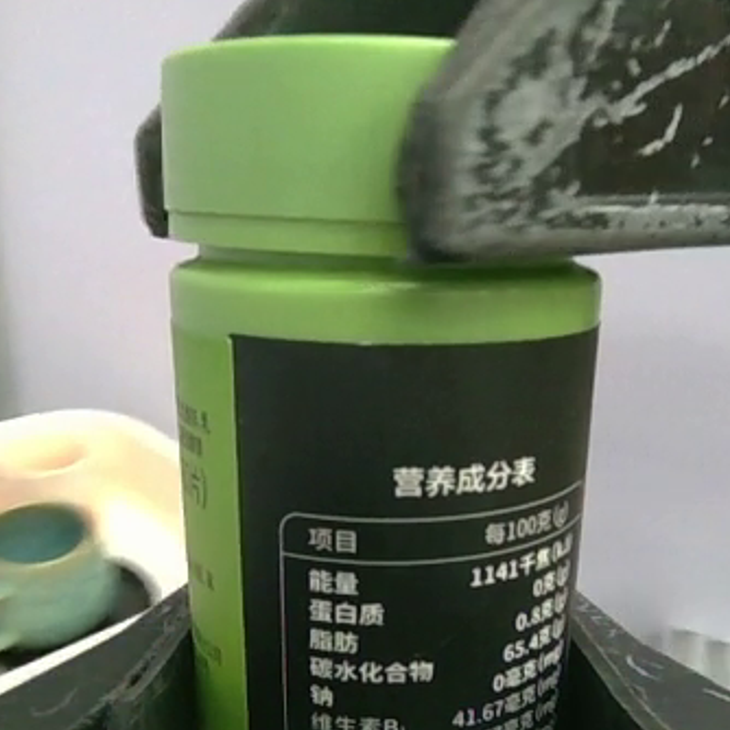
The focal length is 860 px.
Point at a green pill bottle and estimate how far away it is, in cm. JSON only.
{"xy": [385, 409], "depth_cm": 8.4}
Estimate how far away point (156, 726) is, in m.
0.097
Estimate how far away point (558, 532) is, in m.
0.098
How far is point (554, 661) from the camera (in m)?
0.103
